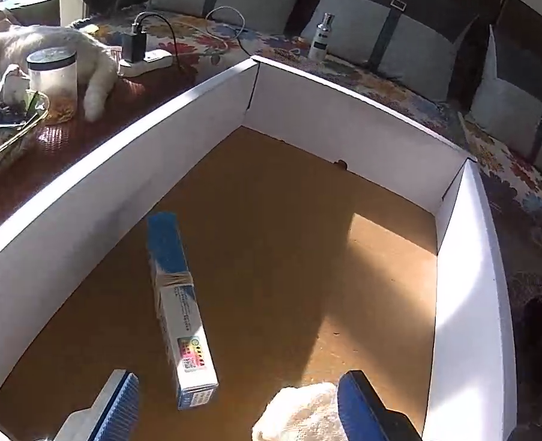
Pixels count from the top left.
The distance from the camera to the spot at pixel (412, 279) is 0.37 m.
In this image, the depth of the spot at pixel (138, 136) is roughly 0.26 m.
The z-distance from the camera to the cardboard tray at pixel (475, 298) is 0.27 m.
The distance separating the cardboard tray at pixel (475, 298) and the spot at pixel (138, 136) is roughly 0.29 m.
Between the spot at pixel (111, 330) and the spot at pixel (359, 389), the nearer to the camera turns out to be the spot at pixel (359, 389).
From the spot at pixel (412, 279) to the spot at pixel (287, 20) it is 1.26 m.
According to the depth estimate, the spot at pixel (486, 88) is 1.16 m from the camera.
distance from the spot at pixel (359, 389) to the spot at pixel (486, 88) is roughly 1.43 m
